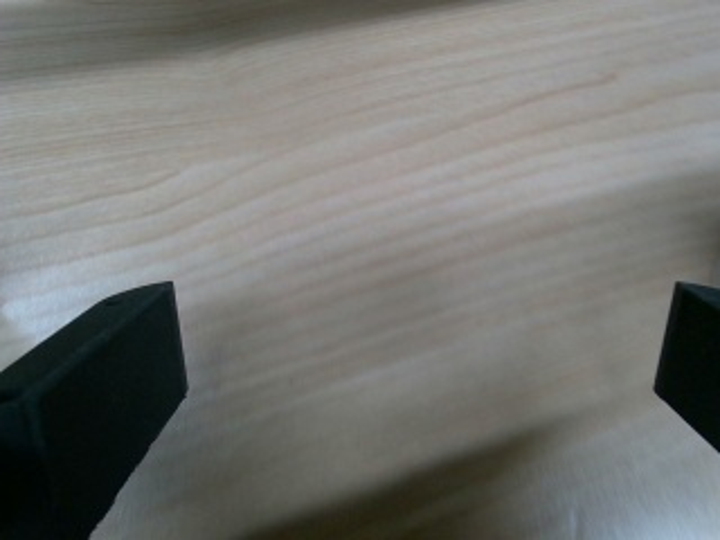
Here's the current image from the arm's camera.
<question>Depth of point (381, 433) from the viewer?</question>
<answer>14.5 cm</answer>
<question>how about point (367, 106), is it farther than 10 cm from the camera</question>
<answer>yes</answer>
<question>What's the distance from my viewpoint to point (100, 239)?</question>
<answer>17.1 cm</answer>
<question>Between point (100, 239) and point (604, 426), what's the distance?</question>
<answer>17.7 cm</answer>
<question>Which is farther out, point (194, 428) or point (131, 66)?</question>
<answer>point (131, 66)</answer>
<question>Less than 24 cm between the lens and point (284, 507)?</question>
<answer>yes</answer>
<question>Can you tell how far point (604, 426) is from the camera?</question>
<answer>14.9 cm</answer>
